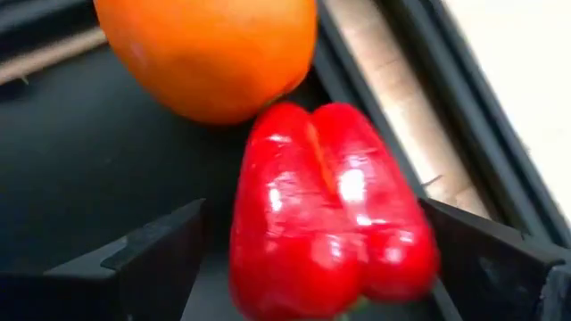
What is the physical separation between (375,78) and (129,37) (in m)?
0.115

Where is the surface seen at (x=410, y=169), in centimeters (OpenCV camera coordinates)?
(5.5, 0.4, 13.2)

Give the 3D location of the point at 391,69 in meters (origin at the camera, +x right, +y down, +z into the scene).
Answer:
(0.054, -0.049, 0.154)

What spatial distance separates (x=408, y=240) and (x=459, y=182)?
0.090m

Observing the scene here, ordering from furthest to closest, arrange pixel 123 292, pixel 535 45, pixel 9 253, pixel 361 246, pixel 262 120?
pixel 535 45 > pixel 9 253 > pixel 262 120 > pixel 361 246 > pixel 123 292

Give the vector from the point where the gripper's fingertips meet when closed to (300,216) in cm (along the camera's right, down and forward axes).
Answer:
(-0.8, -0.3, -3.0)

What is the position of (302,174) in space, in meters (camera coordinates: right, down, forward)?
(0.003, 0.004, 0.087)

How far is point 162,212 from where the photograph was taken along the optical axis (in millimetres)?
141

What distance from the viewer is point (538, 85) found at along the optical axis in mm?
158

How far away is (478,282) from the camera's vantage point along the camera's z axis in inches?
3.05

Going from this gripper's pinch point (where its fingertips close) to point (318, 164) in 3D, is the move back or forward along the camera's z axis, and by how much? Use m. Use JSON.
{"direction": "back", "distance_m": 0.019}

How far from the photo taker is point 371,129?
103 millimetres

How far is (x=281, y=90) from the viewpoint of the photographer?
10.7 centimetres

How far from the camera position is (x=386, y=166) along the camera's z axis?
0.092 meters

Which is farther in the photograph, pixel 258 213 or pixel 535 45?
pixel 535 45

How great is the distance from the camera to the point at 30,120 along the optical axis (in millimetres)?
141

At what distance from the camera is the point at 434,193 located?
0.148 metres

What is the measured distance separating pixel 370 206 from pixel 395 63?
101 mm

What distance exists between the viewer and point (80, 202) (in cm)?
13.9

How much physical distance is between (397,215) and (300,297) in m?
0.036

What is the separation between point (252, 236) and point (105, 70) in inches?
4.95

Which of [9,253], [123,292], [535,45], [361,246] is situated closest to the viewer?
[123,292]

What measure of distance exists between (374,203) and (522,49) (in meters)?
0.148

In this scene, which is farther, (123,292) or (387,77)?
(387,77)

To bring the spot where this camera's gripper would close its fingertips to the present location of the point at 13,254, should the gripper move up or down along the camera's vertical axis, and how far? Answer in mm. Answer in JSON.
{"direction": "down", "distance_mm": 25}

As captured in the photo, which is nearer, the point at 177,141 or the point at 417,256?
the point at 417,256

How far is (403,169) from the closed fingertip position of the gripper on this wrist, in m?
0.049
